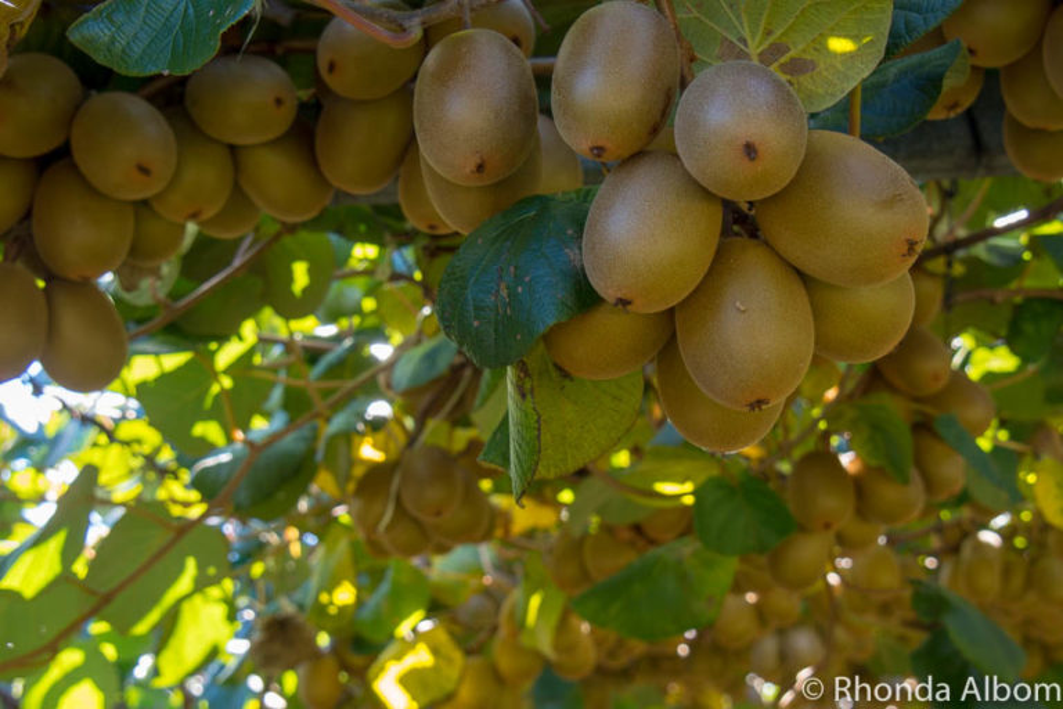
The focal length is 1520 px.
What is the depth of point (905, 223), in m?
0.54
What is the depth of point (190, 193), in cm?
76.0
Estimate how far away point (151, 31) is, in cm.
62.9
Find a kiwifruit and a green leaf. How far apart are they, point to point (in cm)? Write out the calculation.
Kiwifruit: at (853, 209), depth: about 53.8 cm
Green leaf: at (516, 279), depth: about 58.9 cm
Offset across the image: about 12.1 cm
Depth offset = 58.9 - 53.8 = 5.1 cm
Total distance = sqrt(offset across the image^2 + depth offset^2) = sqrt(12.1^2 + 5.1^2) = 13.1 cm
